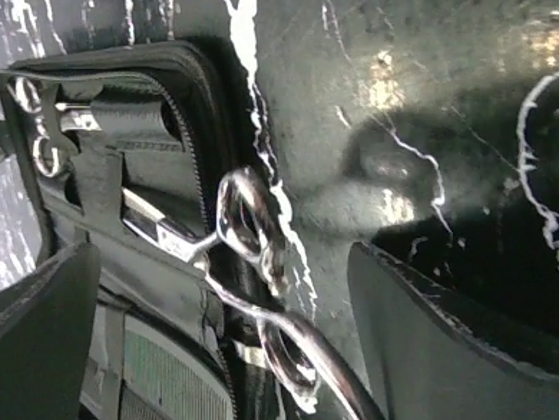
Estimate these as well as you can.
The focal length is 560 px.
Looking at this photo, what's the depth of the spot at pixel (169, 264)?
Approx. 23.0 cm.
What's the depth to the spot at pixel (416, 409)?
Approx. 10.5 cm.
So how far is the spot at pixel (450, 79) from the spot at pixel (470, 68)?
Approx. 0.5 cm.
